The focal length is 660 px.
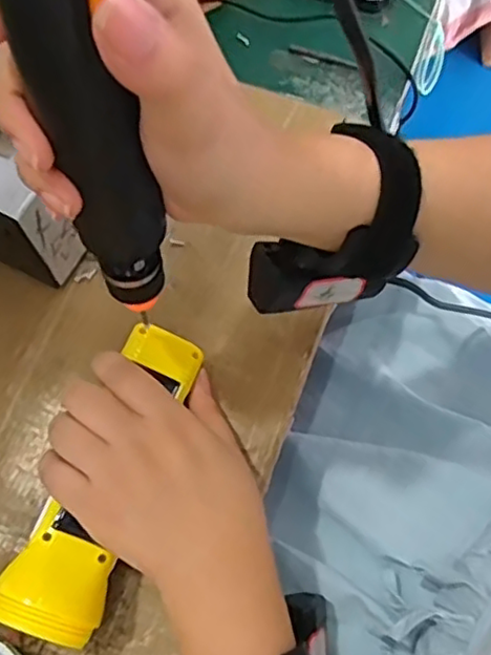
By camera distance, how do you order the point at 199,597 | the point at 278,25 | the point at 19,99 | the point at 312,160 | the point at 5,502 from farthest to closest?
the point at 278,25 → the point at 5,502 → the point at 199,597 → the point at 312,160 → the point at 19,99

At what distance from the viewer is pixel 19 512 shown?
1.189 feet

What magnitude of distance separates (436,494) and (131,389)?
0.199 metres

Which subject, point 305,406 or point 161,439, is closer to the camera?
point 161,439

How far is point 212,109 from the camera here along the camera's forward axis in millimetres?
215

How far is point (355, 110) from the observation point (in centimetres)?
46.1

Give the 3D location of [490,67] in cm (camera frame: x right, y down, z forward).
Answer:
(50.9, -53.1, 138.4)

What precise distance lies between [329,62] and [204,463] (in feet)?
0.996

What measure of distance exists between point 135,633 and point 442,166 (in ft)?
0.917

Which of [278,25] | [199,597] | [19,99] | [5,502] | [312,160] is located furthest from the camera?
[278,25]

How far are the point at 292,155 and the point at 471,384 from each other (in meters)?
0.285

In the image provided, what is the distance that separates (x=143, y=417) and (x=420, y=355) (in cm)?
26.3

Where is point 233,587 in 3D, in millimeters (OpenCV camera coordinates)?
(-5, 121, 298)

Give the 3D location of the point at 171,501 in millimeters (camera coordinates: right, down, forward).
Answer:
(-35, 84, 311)

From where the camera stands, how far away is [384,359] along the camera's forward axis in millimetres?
520

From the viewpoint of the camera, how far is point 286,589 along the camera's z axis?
15.11 inches

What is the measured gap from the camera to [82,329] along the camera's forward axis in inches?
15.78

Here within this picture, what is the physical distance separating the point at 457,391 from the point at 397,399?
0.157ft

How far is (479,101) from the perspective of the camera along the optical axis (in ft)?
4.613

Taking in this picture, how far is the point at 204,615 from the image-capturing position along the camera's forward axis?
0.959 ft

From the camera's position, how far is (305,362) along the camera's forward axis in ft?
1.280

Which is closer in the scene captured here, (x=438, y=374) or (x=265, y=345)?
(x=265, y=345)

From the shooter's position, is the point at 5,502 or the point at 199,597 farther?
the point at 5,502
